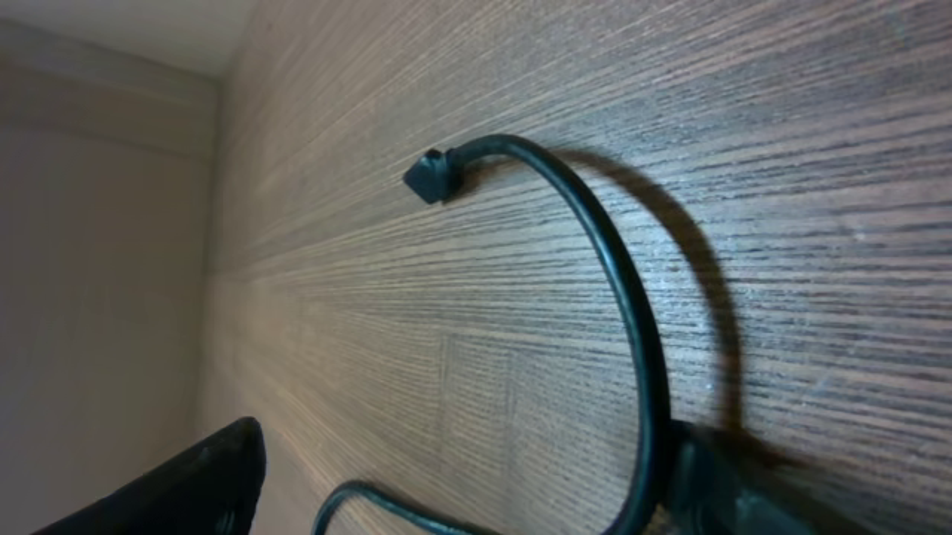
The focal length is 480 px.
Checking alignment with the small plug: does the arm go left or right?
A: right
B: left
B
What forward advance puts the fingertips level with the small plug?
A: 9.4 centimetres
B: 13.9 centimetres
A
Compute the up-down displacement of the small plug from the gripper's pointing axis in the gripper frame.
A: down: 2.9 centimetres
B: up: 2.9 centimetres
B
